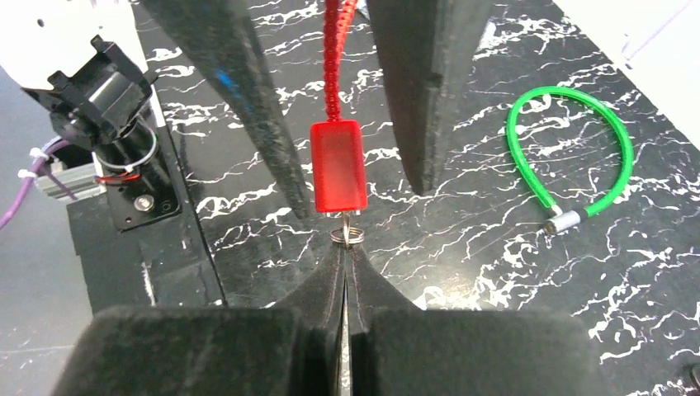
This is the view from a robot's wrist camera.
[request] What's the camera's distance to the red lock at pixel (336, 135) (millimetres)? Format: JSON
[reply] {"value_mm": 119}
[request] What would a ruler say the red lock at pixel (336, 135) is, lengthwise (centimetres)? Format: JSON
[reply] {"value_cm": 3.0}
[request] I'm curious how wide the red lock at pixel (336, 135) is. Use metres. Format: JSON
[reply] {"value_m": 0.017}
